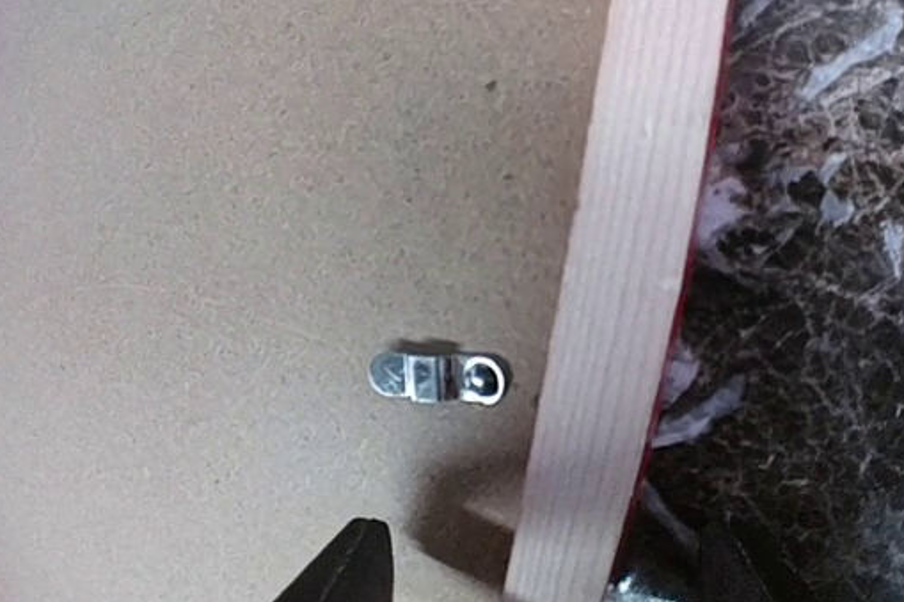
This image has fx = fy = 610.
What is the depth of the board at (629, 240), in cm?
8.3
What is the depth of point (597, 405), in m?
0.081
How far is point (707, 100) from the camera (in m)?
0.076
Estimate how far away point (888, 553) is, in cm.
8.6
